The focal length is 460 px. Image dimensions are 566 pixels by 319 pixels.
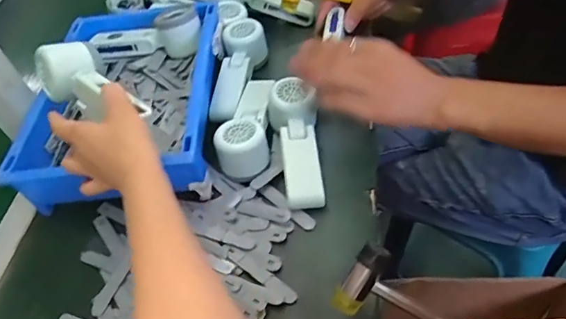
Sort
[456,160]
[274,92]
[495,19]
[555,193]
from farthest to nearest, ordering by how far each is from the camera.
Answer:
[495,19], [456,160], [555,193], [274,92]

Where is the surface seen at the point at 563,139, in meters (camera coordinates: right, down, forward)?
(0.268, -0.019, 0.440)

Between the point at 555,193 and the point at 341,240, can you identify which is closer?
the point at 341,240

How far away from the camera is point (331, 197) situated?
494 millimetres

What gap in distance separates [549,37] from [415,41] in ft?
1.507

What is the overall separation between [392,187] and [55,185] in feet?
1.650

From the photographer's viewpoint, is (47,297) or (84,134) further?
(47,297)

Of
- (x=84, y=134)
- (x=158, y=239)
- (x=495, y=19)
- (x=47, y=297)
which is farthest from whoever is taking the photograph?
(x=495, y=19)

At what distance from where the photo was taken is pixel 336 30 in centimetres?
64.1

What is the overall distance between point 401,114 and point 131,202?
28.1 centimetres

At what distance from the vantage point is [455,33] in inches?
47.14

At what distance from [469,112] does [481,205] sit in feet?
0.887

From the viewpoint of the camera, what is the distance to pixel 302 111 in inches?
21.06

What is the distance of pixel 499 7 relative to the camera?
1.175 m

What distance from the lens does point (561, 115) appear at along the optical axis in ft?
1.418

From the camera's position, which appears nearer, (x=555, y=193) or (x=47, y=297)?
(x=47, y=297)

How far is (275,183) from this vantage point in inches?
20.47

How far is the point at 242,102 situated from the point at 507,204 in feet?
1.345

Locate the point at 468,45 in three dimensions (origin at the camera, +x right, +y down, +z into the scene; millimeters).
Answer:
(497, -302, 1247)

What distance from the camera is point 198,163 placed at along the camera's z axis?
1.581 feet

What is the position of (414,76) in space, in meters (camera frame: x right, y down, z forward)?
(0.135, -0.084, 0.475)

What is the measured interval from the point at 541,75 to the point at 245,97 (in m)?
0.584

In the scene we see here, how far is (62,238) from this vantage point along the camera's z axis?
51.2cm
